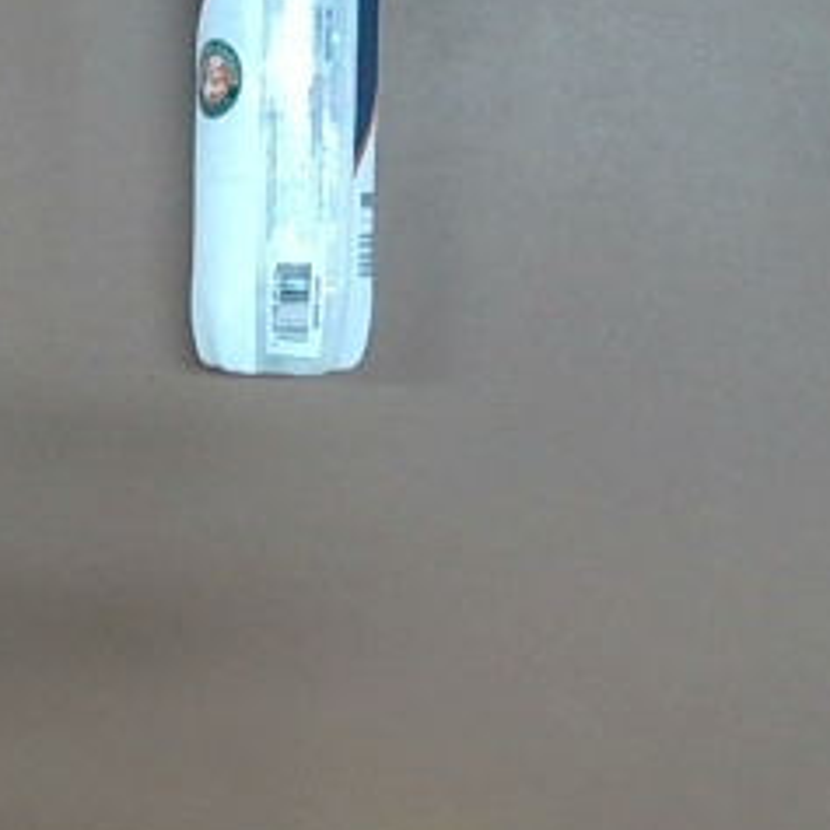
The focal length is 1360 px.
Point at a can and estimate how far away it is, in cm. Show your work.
Location: (288, 99)
Opposite edges: (189, 94), (378, 98)
Apparent size = √((378 − 189)² + (98 − 94)²) = 189 px
Physical size ≈ 7.6 cm
Distance = focal length × physical size / apparent size = 1360 × 7.6 / 189 = 54.7 cm
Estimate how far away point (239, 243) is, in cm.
53.7
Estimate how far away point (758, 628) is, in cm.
63.2
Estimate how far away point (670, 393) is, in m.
0.612
